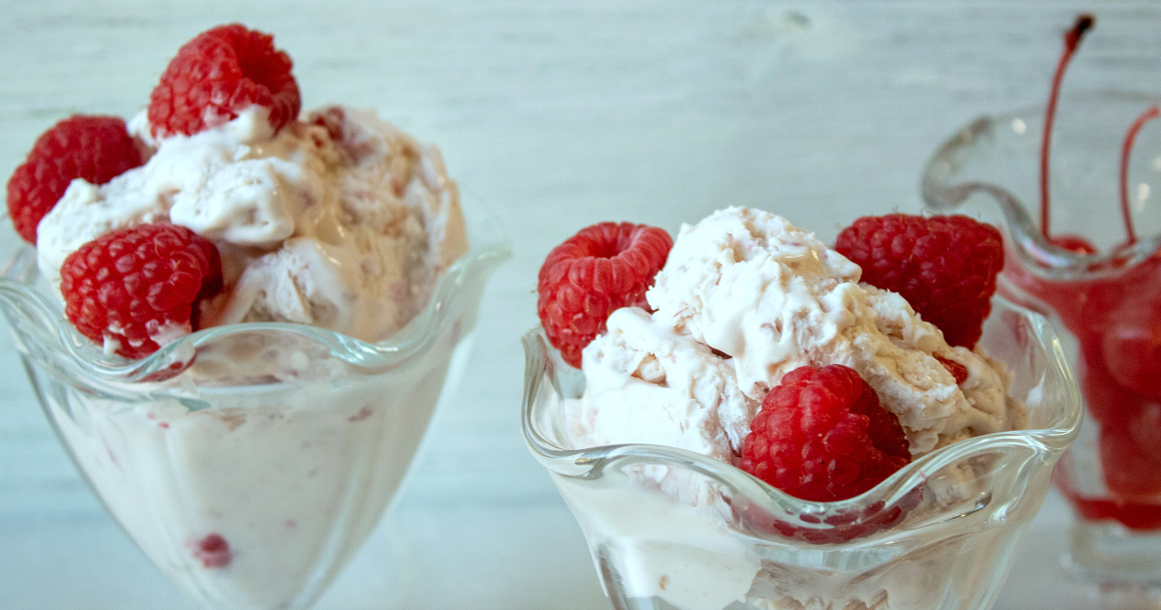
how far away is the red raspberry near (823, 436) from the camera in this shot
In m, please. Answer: roughly 0.164 metres
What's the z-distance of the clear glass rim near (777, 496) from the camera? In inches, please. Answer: roughly 6.3 inches
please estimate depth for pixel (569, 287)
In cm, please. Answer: roughly 19.6 centimetres
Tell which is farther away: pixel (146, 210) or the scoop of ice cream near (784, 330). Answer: pixel (146, 210)
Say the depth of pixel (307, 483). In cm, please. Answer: roughly 22.8 centimetres
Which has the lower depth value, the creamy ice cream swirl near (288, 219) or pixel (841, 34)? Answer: the creamy ice cream swirl near (288, 219)
